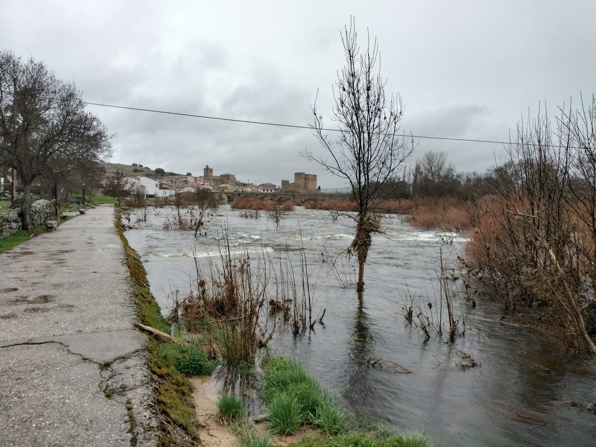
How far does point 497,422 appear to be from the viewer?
4191mm

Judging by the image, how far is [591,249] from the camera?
19.2 feet

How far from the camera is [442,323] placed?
7.38 m

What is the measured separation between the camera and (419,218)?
2894cm

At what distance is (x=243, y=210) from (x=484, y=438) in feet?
154

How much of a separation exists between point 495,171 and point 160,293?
8668 millimetres

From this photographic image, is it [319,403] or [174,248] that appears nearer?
[319,403]

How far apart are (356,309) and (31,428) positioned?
644cm

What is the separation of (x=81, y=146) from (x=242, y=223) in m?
14.7

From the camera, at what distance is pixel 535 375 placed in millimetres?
5246

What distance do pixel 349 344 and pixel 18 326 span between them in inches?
185

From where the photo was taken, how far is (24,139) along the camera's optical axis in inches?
577

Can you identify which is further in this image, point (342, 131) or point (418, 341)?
point (342, 131)

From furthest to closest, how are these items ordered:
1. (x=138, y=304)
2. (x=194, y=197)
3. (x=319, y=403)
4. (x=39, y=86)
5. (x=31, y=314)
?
(x=194, y=197) → (x=39, y=86) → (x=138, y=304) → (x=31, y=314) → (x=319, y=403)

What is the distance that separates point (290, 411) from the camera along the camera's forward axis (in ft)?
12.7

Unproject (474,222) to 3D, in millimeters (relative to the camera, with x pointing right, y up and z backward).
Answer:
(5258, 26, -11320)

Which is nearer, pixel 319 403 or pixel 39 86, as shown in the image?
pixel 319 403

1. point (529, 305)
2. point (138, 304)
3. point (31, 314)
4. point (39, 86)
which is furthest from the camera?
point (39, 86)

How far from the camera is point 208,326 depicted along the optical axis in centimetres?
641

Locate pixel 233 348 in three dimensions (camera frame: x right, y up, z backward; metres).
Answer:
(-0.88, -1.72, -5.21)

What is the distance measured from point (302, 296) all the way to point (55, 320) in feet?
17.8

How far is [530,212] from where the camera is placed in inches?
270

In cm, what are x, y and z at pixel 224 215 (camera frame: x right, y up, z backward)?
(-699, 74, -3616)
